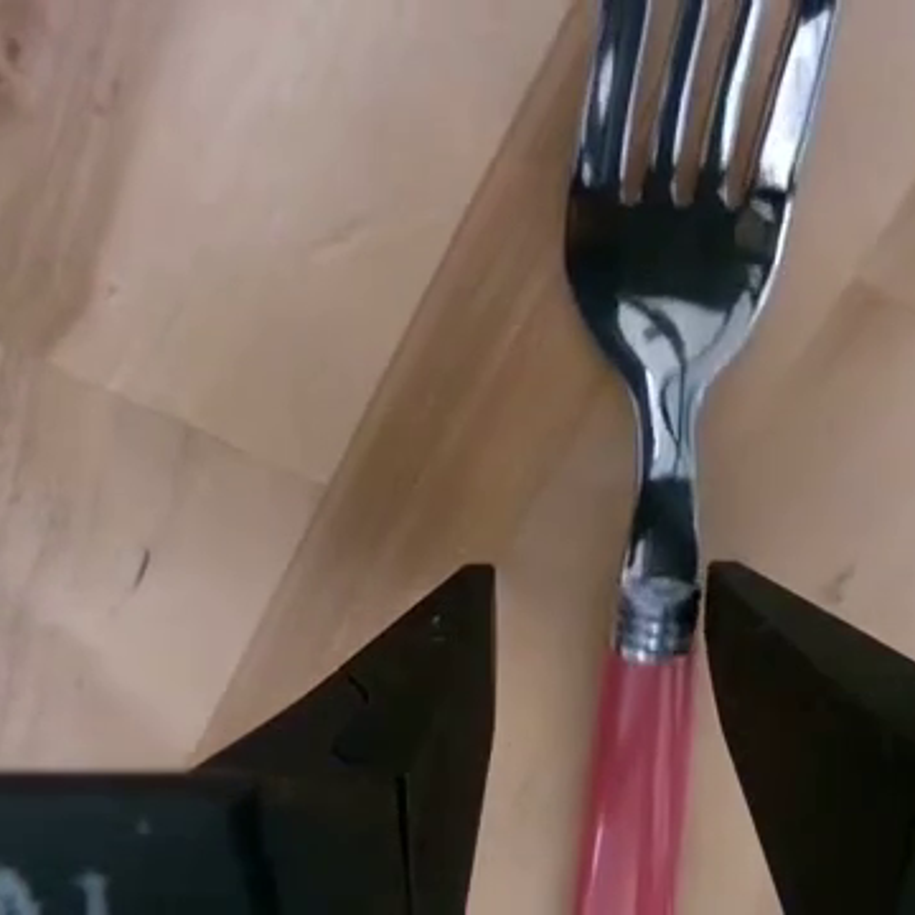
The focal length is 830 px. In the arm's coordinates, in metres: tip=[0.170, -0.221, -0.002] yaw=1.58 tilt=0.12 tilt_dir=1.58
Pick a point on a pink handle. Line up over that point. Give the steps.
Pink handle: at (636, 766)
Spot straight below the gripper: (581, 579)
Gap right in the picture: about 0.007 m
Gap up in the picture: about -0.027 m
Picture right, in the arm's axes = (cos(yaw), sin(yaw)) = (cos(1.58), sin(1.58)) = (-0.009, 1.000)
Picture up, in the arm's axes = (-sin(yaw), cos(yaw)) = (-1.000, -0.009)
Move = gap right * picture right + gap up * picture up = 0.007 * (-0.009, 1.000) + (-0.027) * (-1.000, -0.009) = (0.027, 0.007) m
New position = tip + move = (0.170, -0.221) + (0.027, 0.007) = (0.197, -0.214) m
Length of the move = sqrt(0.027^2 + 0.007^2) = 0.028 m
Lined up before moving (within 0.02 m)? 0.028 >= 0.02, so no
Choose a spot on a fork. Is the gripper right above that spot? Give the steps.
Fork: at (677, 283)
Spot straight below the gripper: (581, 579)
Gap right in the picture: about 0.009 m
Gap up in the picture: about 0.042 m
Picture right, in the arm's axes = (cos(yaw), sin(yaw)) = (cos(1.58), sin(1.58)) = (-0.009, 1.000)
Picture up, in the arm's axes = (-sin(yaw), cos(yaw)) = (-1.000, -0.009)
Move = gap right * picture right + gap up * picture up = 0.009 * (-0.009, 1.000) + 0.042 * (-1.000, -0.009) = (-0.042, 0.009) m
New position = tip + move = (0.170, -0.221) + (-0.042, 0.009) = (0.128, -0.212) m
Length of the move = sqrt((-0.042)^2 + 0.009^2) = 0.043 m
Lined up (within 0.02 m)? 0.043 >= 0.02, so no
